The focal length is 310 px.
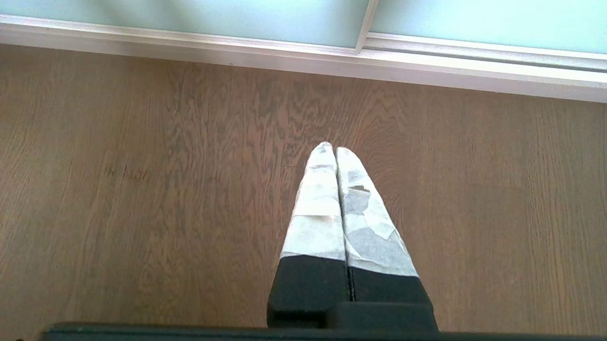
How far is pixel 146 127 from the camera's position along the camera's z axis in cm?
65.4

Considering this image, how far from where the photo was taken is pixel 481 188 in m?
0.65

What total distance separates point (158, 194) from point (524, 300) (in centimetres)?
78.4

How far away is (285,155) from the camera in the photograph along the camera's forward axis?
2.132ft

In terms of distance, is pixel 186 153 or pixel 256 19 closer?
pixel 256 19

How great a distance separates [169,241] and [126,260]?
89mm

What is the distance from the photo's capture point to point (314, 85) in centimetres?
67.7

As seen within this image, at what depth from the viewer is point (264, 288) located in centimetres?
58.5

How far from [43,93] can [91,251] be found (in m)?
0.37

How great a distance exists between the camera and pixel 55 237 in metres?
0.61

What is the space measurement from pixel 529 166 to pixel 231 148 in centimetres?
64.9

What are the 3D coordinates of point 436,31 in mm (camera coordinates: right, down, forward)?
(248, -263, 569)

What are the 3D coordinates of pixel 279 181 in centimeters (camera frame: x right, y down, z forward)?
(-5.2, 2.2, 64.0)

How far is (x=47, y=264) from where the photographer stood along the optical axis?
598mm

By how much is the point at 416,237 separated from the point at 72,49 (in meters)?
0.85

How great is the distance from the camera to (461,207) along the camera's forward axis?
64.2 cm

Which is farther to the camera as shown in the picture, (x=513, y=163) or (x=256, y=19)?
(x=513, y=163)

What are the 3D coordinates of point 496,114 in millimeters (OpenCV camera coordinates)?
(428, -126, 674)

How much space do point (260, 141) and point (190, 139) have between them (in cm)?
14.9

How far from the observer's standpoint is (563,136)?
671 mm
